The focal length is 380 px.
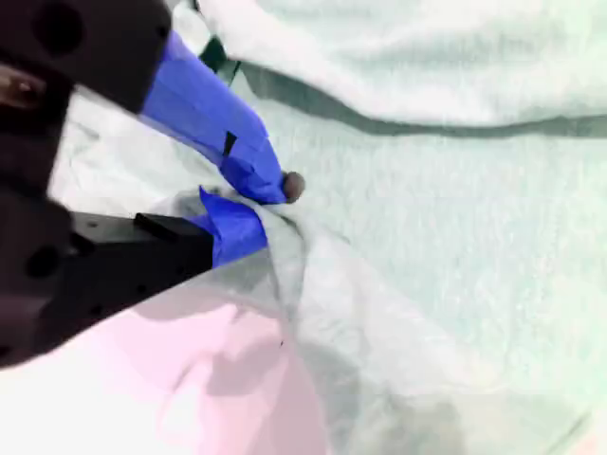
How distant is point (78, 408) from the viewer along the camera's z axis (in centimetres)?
20.3

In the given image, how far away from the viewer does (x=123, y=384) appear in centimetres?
18.1

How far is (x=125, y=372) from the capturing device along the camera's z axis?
0.595 ft

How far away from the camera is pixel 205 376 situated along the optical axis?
148 millimetres

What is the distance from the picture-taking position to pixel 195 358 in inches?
6.02

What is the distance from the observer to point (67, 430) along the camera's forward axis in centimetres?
20.7

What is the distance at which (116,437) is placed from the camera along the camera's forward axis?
0.180m

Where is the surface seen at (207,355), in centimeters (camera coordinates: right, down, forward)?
(-4.0, 4.9, 14.9)

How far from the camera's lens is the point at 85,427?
0.645 ft

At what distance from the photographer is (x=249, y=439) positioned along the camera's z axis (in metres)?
0.131
